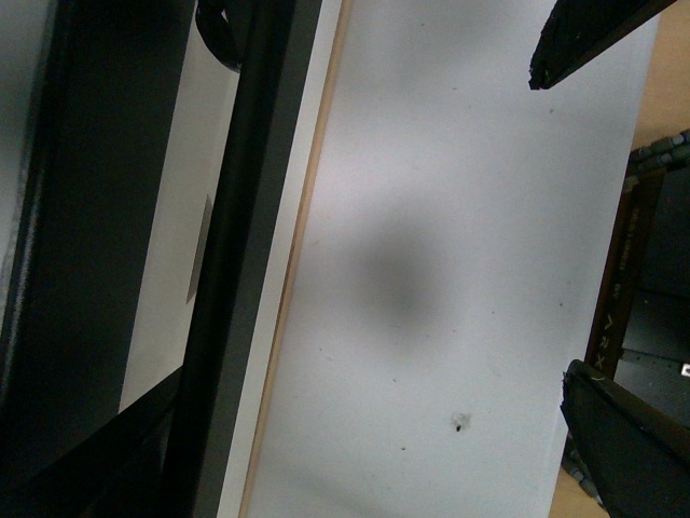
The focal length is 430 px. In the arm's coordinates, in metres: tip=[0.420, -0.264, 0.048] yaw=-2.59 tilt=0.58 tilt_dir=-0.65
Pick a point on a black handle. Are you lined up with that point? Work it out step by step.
Black handle: at (251, 237)
Going straight down, the gripper lands at: (413, 309)
Gap right in the image ≈ -0.017 m
Gap up in the image ≈ 0.024 m
Image right, in the arm's axes = (cos(yaw), sin(yaw)) = (cos(-2.59), sin(-2.59)) = (-0.852, -0.524)
Image up, in the arm's axes = (-sin(yaw), cos(yaw)) = (0.524, -0.852)
Move = gap right × image right + gap up × image up = -0.017 × (-0.852, -0.524) + 0.024 × (0.524, -0.852) = (0.027, -0.012) m
New position = tip + move = (0.420, -0.264) + (0.027, -0.012) = (0.447, -0.276) m
Distance to move = √(0.027² + (-0.012)²) = 0.030 m
Lined up (within 0.02 m)? 0.030 ≥ 0.02, so no
